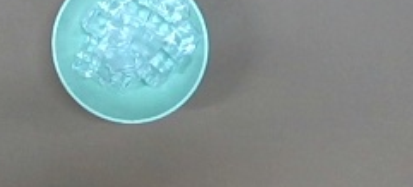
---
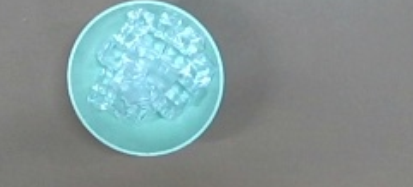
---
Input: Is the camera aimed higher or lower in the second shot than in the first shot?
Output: higher
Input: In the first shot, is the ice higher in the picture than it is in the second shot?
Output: yes
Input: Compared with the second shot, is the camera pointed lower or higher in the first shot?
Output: lower
